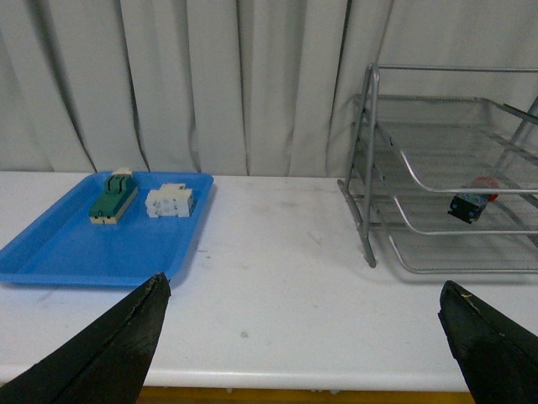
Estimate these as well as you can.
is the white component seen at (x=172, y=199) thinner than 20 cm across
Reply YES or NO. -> YES
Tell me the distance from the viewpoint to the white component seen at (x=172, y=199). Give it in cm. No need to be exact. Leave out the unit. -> 59
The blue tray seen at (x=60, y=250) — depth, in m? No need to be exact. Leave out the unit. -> 0.53
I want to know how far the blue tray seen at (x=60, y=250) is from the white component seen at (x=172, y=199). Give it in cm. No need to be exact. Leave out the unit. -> 19
